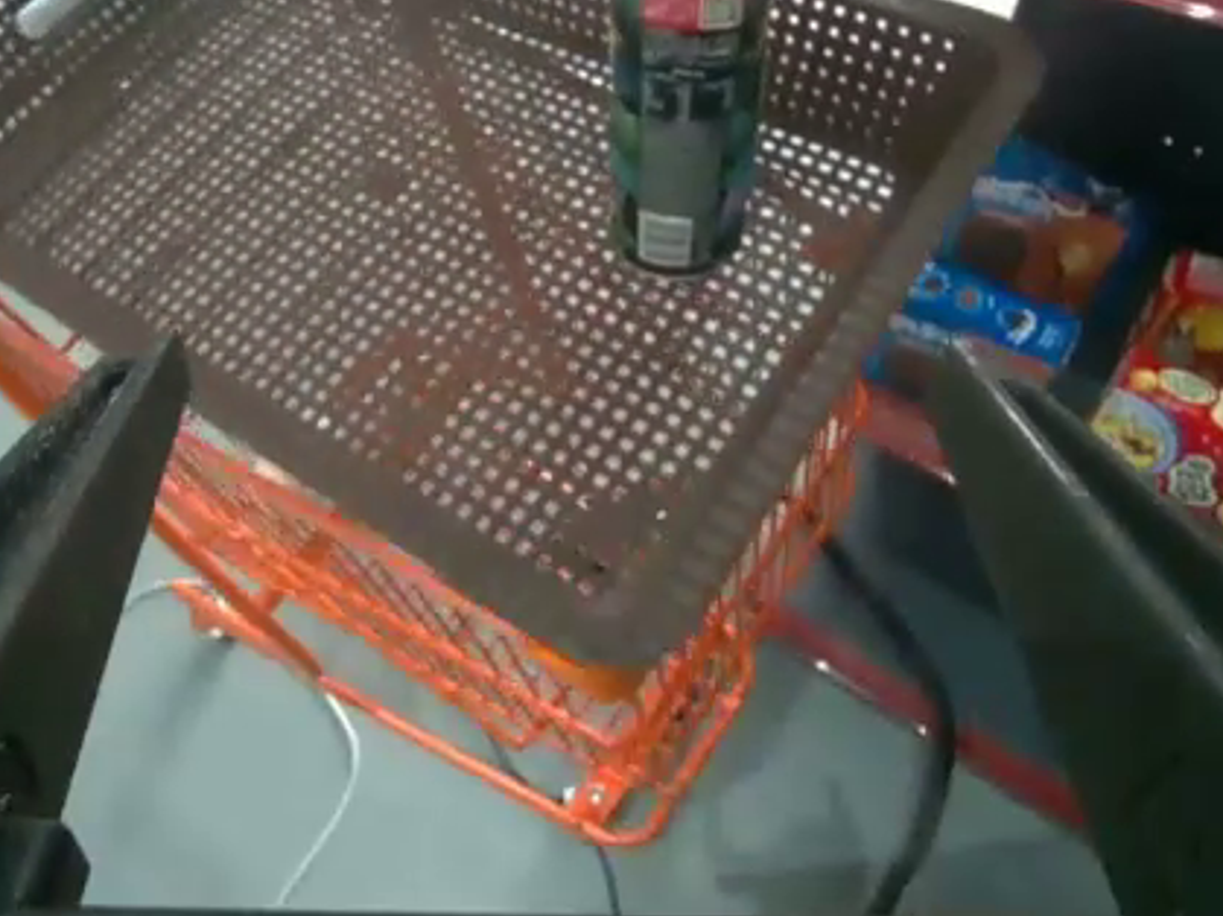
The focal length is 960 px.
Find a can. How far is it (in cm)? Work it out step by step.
Location: (687, 65)
Opposite edges: (614, 81), (763, 81)
Apparent size = 763 - 614 = 149 px
True size ≈ 6.0 cm
Depth = focal length * true size / apparent size = 960 * 6.0 / 149 = 38.7 cm
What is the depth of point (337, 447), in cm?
38.7
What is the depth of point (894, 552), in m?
1.162
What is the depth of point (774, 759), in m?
1.150
